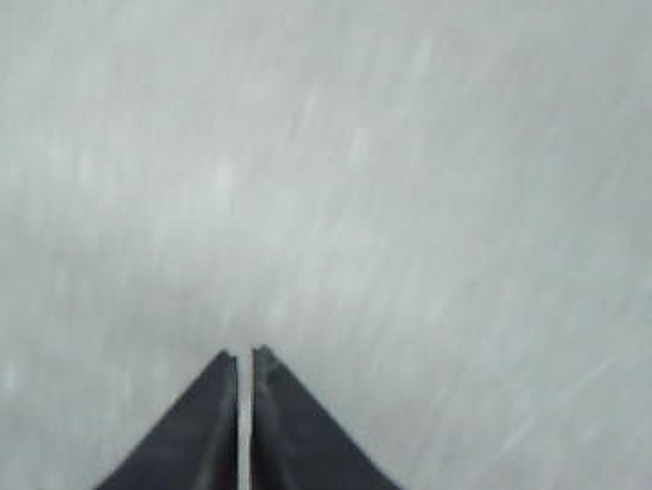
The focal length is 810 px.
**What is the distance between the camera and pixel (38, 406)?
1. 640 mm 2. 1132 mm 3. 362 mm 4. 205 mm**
3. 362 mm

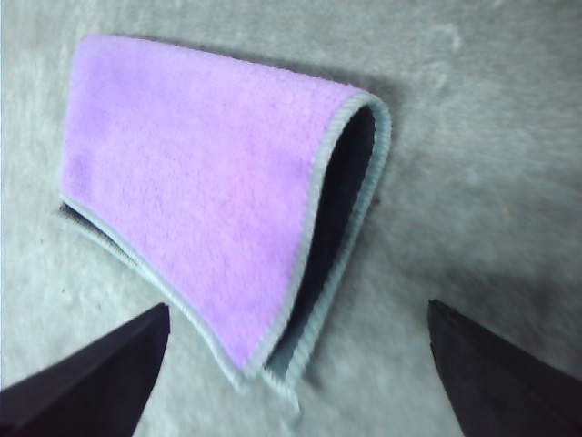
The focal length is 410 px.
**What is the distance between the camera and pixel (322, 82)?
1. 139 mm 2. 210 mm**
1. 139 mm

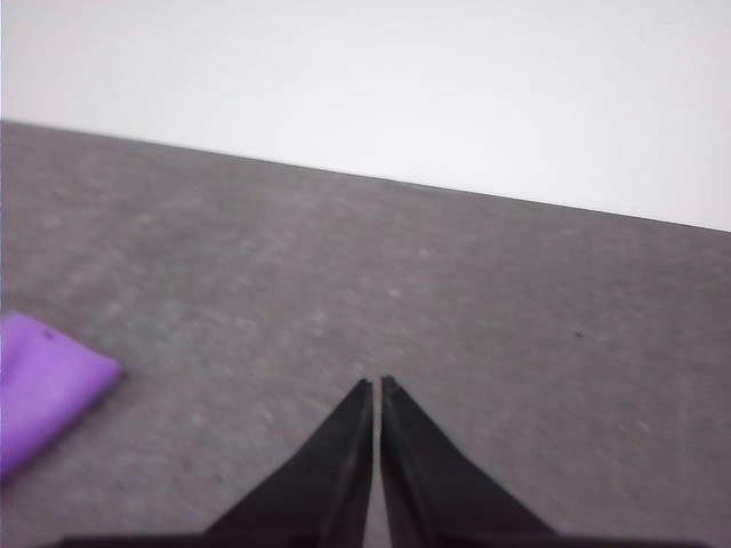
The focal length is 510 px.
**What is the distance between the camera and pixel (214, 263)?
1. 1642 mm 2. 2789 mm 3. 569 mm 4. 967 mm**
3. 569 mm

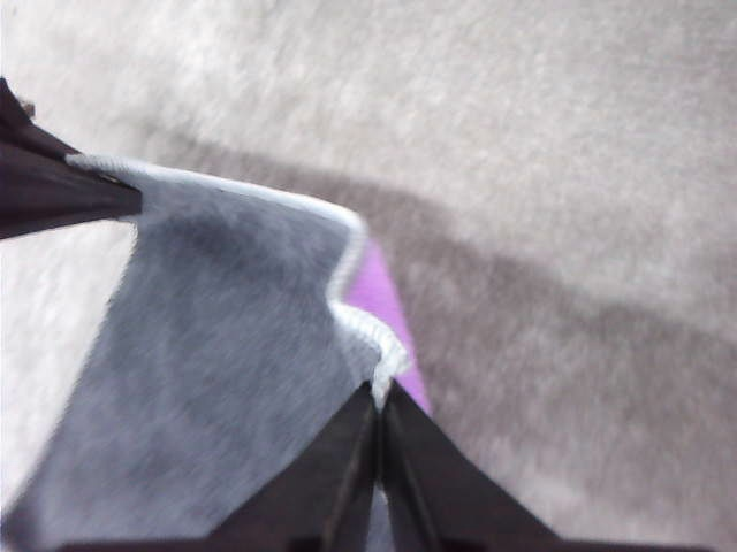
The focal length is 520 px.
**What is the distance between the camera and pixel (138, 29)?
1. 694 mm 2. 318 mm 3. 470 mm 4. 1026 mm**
2. 318 mm

